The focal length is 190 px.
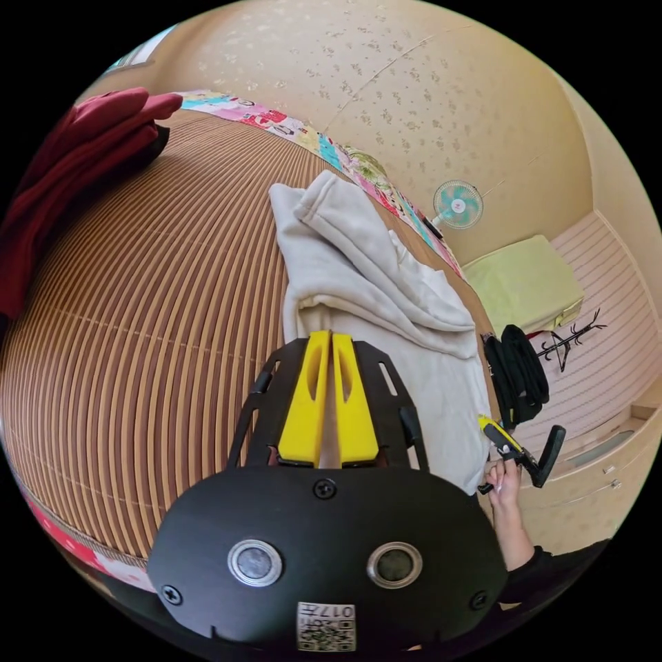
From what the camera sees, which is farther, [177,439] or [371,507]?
[177,439]

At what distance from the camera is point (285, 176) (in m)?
0.30

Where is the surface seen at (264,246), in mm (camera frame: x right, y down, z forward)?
(-78, -102, 199)

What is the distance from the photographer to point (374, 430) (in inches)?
2.71

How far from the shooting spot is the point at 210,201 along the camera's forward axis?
17.1 centimetres

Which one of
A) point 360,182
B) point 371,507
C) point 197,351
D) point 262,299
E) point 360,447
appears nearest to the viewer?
point 371,507

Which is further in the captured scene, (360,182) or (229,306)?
(360,182)

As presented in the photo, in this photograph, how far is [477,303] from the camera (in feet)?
3.33

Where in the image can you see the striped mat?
(152, 289)

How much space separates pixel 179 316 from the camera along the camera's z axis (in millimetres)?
117

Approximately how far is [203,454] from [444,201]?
1701 mm

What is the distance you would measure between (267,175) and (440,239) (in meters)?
1.48

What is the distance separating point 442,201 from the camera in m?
1.08

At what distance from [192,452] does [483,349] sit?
950mm

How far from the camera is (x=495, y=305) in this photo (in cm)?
160.0

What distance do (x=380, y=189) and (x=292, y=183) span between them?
81.6 cm

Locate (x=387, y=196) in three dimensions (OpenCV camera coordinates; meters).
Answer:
(0.292, -0.747, 0.853)

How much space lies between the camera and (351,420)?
2.88 inches
